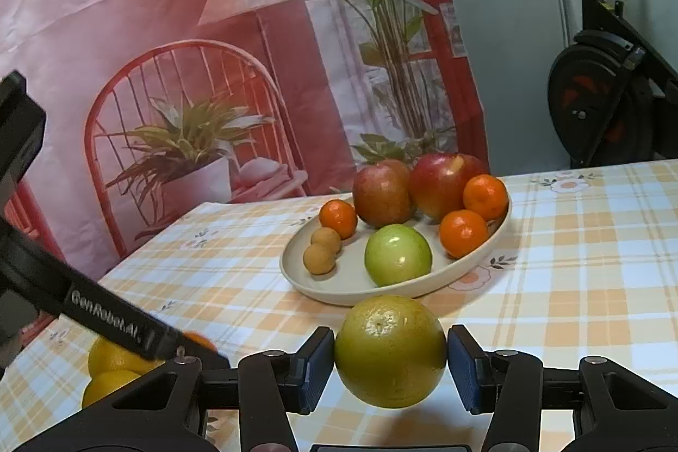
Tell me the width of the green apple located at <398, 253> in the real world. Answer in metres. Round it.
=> 0.04 m
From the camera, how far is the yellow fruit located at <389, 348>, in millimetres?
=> 123 mm
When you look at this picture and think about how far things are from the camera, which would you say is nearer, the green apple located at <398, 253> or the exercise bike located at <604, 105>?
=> The green apple
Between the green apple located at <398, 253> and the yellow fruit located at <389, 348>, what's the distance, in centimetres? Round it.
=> 14 cm
